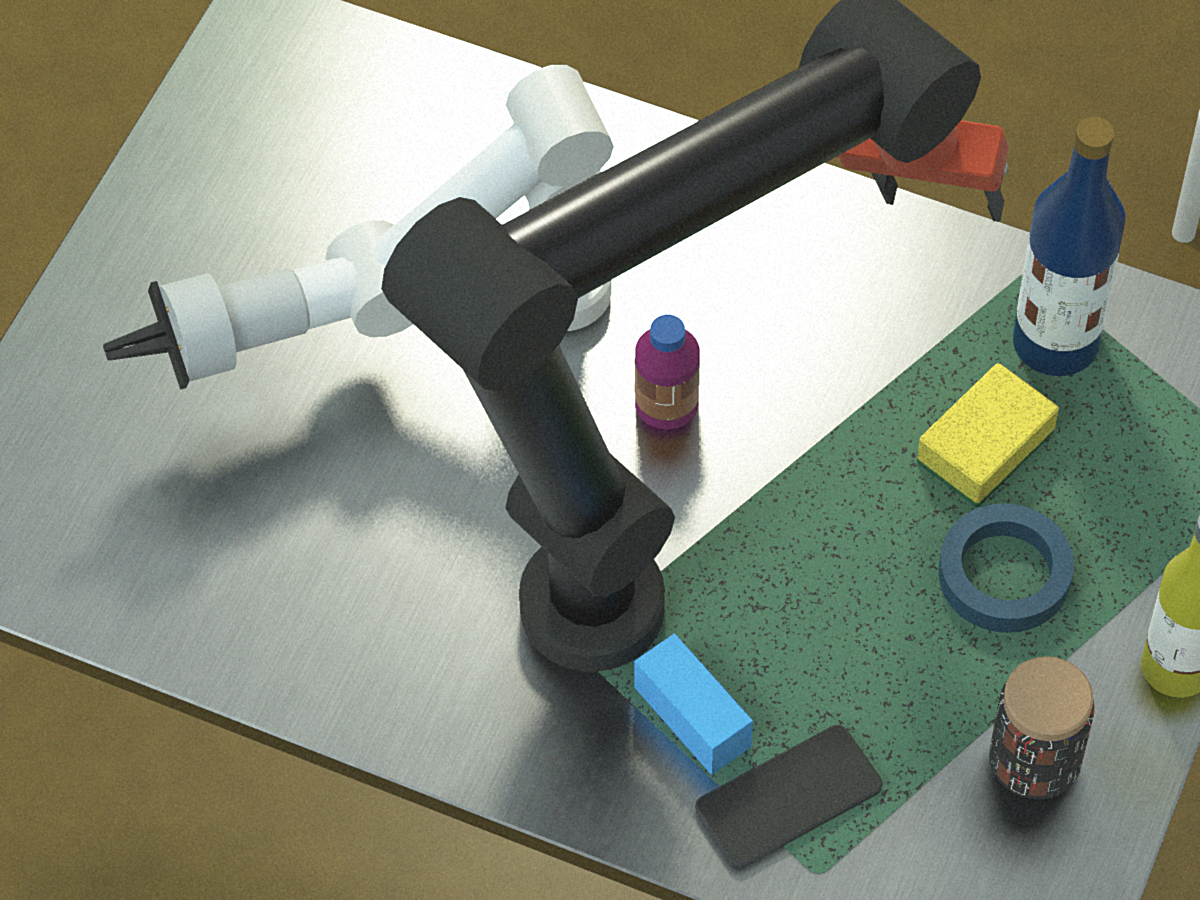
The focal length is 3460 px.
depth from camera for the jar near [1041, 728]
2.70 m.

Tell me if the bottle near [1071, 260] is beyond 1.2 m from the camera. Reply YES or NO.
YES.

Order the block near [693, 704] and the surface at [656, 225] by distance to the camera: which is closest?
The surface at [656, 225].

From where this photo was taken, how far away is the surface at [728, 815]?
2.78 m.

How far away from the viewer does the surface at [541, 599] sit?
2.85 m.

Taking depth into account, what's the distance between the jar near [1041, 728] and the bottle near [1071, 260]?
0.41 m.

What depth does the camera see the surface at [593, 484] at?
2.63 m.

